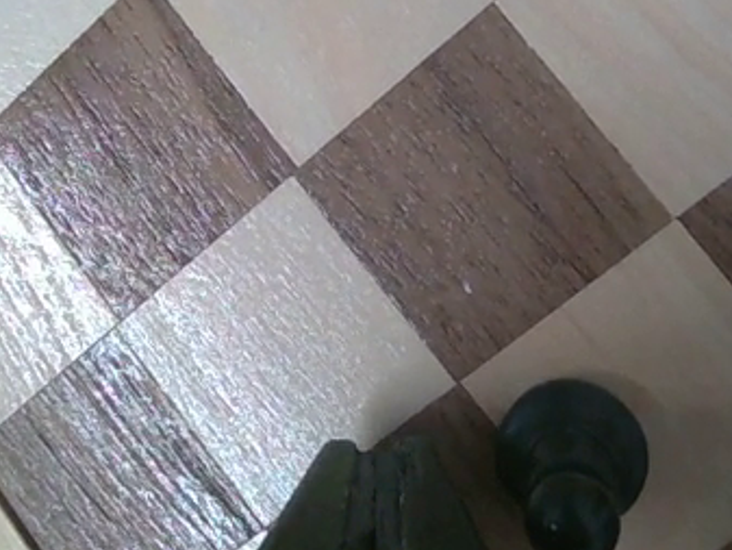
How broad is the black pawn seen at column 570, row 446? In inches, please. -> roughly 0.6 inches
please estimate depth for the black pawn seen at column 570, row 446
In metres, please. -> roughly 0.083 metres
